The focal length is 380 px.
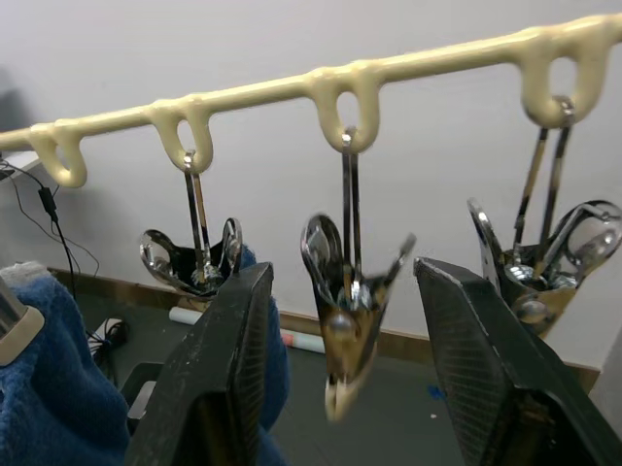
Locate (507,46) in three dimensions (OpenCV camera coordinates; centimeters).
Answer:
(5.8, -5.6, 11.2)

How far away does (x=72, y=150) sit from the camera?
160mm

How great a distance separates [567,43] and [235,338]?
123 mm

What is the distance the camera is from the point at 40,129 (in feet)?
0.506

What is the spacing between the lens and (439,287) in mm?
91

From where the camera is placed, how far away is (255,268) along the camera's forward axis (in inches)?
3.82

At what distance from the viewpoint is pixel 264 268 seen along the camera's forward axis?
0.097 metres

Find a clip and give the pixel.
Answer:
(344, 292)

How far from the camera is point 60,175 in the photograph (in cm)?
16.7

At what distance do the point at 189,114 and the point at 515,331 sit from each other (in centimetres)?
13.0

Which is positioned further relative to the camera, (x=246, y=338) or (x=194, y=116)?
(x=194, y=116)

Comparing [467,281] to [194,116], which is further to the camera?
[194,116]

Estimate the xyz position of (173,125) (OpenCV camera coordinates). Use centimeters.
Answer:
(-5.5, -4.2, 14.9)

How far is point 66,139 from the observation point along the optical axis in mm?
156

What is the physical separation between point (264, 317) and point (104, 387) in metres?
0.182

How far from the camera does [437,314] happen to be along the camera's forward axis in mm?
93

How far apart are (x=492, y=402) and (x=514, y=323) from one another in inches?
0.58

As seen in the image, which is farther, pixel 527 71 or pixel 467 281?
pixel 527 71
